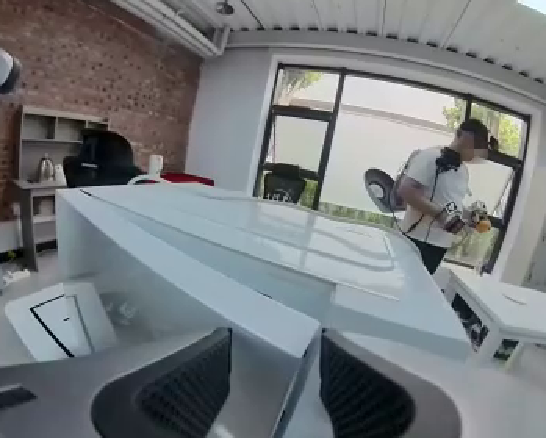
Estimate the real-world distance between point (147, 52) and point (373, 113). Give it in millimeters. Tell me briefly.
Measured in 3D, the distance from point (147, 52) to point (373, 113) is 2975 millimeters.
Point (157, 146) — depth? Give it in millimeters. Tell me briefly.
The estimated depth of point (157, 146) from the camera is 2982 millimeters.
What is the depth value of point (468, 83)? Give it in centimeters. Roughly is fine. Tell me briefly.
Along the camera's viewing axis, point (468, 83) is 212 centimeters out.
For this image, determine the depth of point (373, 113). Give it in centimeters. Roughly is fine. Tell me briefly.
In this image, the depth of point (373, 113) is roughly 287 centimeters.
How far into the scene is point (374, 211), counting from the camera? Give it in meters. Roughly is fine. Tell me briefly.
In this image, the depth of point (374, 211) is roughly 3.14 meters.
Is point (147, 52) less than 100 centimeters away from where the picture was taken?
No
